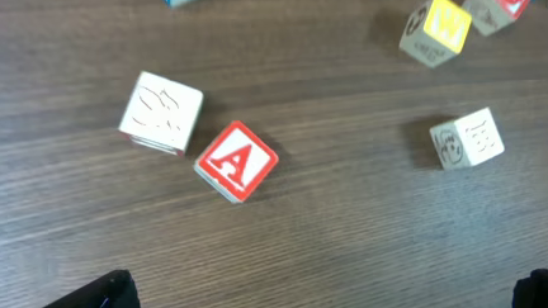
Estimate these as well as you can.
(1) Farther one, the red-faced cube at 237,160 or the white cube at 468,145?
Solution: The white cube, it's more distant.
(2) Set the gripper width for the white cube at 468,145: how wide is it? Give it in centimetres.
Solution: About 3.8 centimetres.
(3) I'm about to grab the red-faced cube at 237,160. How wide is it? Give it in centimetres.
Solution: About 2.9 centimetres.
